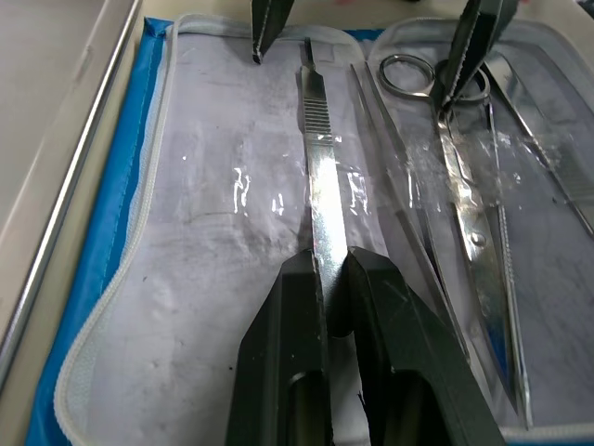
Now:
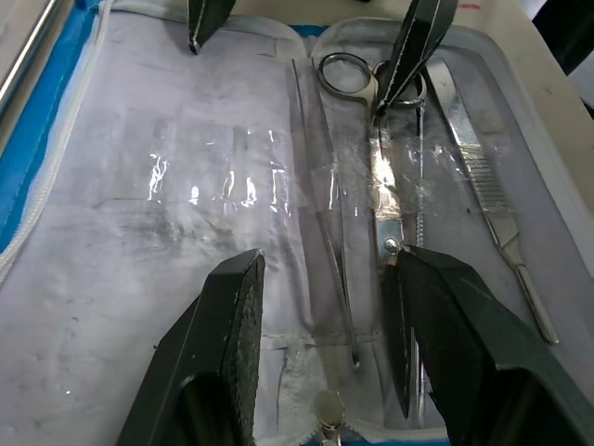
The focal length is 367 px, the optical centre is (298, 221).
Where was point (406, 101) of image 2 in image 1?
[469, 97]
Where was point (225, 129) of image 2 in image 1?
[296, 139]
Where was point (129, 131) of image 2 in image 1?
[208, 149]
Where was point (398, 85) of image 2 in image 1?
[464, 80]
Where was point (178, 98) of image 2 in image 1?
[249, 114]
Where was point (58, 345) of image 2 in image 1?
[170, 353]
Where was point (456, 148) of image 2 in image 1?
[529, 139]
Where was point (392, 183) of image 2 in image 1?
[469, 177]
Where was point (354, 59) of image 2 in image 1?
[412, 59]
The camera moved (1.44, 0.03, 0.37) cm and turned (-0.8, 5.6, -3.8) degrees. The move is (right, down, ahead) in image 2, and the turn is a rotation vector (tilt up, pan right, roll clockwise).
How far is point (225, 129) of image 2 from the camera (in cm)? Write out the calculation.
In image 1: (296, 139)
Lens distortion: small
Without the rotation = (296, 139) rotated by (0.8, -5.6, 3.8) degrees = (266, 132)
Shift in x = 266 − 225 = 41 px
Pixels from centre = 266 − 298 = -32 px
Depth = (focal length × move right − pixels from centre × move ahead) / shift = (367 × 1.44 − (-32) × 0.37) / 41 = (528.48 − (-11.84)) / 41 = 540.32 / 41 = 13.2 cm
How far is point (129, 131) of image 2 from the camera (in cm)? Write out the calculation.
In image 1: (208, 149)
Lens distortion: small
Without the rotation = (208, 149) rotated by (0.8, -5.6, 3.8) degrees = (174, 134)
Shift in x = 174 − 129 = 45 px
Pixels from centre = 174 − 298 = -124 px
Depth = (focal length × move right − pixels from centre × move ahead) / shift = (367 × 1.44 − (-124) × 0.37) / 45 = (528.48 − (-45.88)) / 45 = 574.36 / 45 = 12.8 cm
